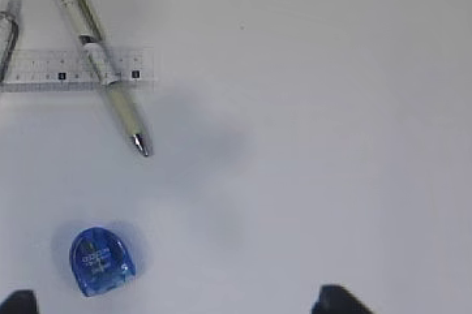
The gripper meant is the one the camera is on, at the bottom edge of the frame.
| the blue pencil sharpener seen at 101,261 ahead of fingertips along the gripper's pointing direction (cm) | 24.1 |
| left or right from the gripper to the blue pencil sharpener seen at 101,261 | left |
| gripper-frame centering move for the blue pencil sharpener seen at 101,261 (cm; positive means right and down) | [-3.9, 14.2] |
